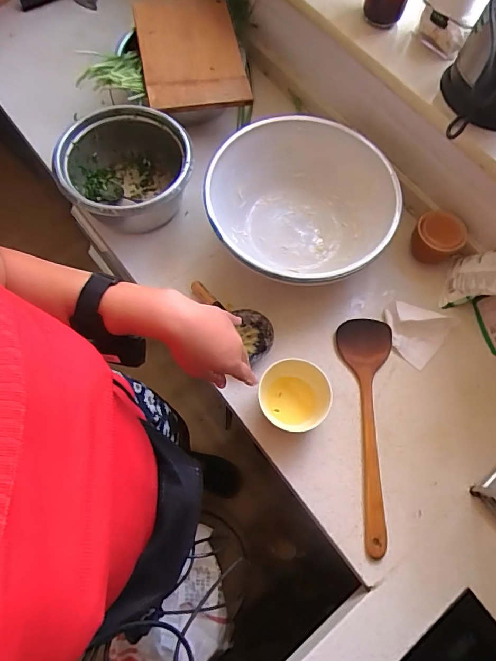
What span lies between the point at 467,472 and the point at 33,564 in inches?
25.41

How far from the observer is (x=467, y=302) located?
2.567ft

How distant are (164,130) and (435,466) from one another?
75.4cm

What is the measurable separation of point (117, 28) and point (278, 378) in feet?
3.22

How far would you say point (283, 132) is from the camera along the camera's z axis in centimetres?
79.1

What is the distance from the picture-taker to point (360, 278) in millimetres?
800

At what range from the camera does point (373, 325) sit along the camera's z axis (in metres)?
0.75

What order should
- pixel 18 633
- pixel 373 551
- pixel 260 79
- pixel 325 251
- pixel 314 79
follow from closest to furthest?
1. pixel 18 633
2. pixel 373 551
3. pixel 325 251
4. pixel 314 79
5. pixel 260 79

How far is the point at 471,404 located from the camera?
72.1 centimetres

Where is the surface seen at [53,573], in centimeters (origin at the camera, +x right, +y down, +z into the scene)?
(-12.2, 15.2, 26.4)

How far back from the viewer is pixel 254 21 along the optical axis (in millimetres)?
920

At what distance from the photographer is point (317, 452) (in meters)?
0.68

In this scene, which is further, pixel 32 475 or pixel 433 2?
pixel 433 2

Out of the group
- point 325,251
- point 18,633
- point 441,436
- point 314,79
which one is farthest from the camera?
point 314,79

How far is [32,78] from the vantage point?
3.169ft

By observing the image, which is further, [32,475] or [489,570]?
[489,570]

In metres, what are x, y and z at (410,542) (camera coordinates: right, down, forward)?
(0.243, 0.318, 0.632)

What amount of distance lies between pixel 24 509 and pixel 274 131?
2.435ft

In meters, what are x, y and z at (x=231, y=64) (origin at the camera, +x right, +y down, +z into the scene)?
(-0.033, -0.526, 0.834)

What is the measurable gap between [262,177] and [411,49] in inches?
13.89

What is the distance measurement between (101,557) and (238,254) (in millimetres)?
461

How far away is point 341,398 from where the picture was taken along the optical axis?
0.70 m

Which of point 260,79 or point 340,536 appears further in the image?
point 260,79
